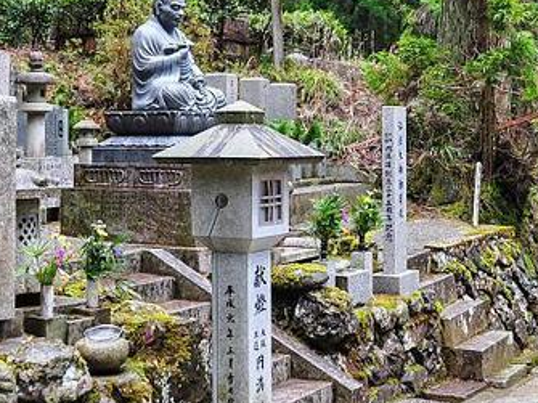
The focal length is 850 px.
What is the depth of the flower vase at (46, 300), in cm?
494.9
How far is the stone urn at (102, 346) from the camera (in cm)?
467.2
